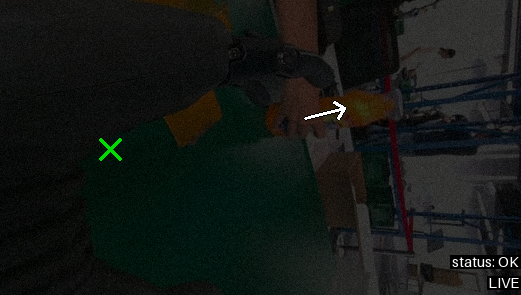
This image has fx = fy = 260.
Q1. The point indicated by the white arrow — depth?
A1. 53.6 cm

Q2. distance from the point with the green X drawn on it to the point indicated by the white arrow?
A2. 42.0 cm

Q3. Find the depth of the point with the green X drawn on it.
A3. 31.3 cm

